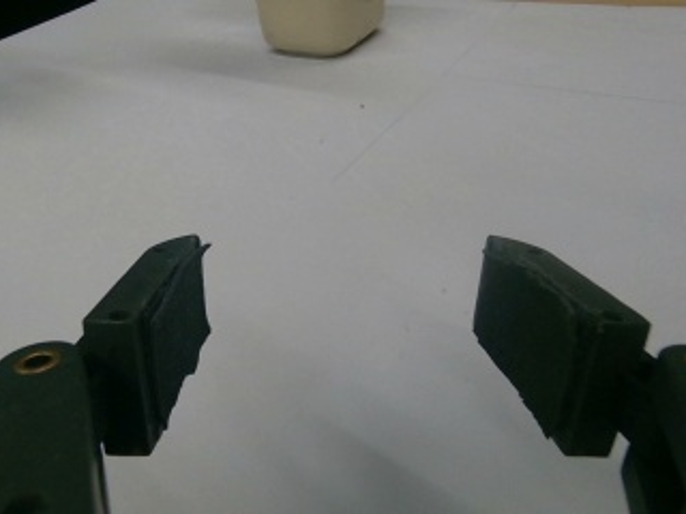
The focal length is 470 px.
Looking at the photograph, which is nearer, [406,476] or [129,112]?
[406,476]

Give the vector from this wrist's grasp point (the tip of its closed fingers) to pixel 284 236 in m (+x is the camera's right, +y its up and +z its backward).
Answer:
(-0.026, 0.015, -0.092)

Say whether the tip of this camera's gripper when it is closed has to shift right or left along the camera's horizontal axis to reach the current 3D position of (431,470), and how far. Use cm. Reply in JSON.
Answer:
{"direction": "right", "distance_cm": 2.5}

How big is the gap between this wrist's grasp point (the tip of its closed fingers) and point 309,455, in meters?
0.06

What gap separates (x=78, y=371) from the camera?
0.06 metres

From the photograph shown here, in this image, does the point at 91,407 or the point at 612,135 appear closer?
the point at 91,407

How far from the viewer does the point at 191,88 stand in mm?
334

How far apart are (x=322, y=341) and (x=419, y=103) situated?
0.583ft

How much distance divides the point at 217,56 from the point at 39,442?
15.11 inches

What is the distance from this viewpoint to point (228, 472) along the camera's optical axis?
0.13 metres

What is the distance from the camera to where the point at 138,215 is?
8.92 inches

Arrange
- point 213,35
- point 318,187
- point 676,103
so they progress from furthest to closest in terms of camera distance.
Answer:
point 213,35, point 676,103, point 318,187

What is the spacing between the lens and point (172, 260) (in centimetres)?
8.5

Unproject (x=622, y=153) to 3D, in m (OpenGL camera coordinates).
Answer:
(0.129, 0.048, -0.227)

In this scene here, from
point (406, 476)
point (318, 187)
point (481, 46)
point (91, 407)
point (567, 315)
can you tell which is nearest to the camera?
point (91, 407)

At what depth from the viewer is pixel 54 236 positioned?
0.22m

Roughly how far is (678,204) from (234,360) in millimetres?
185

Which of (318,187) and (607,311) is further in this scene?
(318,187)

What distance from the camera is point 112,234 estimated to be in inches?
8.54

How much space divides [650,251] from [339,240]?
0.12 m

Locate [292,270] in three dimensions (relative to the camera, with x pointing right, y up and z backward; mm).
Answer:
(-21, -6, -189)

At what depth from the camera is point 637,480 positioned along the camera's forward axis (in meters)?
0.07

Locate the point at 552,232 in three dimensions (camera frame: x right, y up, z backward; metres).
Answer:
(0.082, 0.010, -0.192)

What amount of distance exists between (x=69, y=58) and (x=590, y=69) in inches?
17.02

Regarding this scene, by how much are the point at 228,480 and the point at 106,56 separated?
0.42 meters

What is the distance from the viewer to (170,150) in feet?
0.88

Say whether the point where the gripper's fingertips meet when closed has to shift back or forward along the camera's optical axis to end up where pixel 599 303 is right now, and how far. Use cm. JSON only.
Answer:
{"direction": "back", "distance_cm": 3.6}
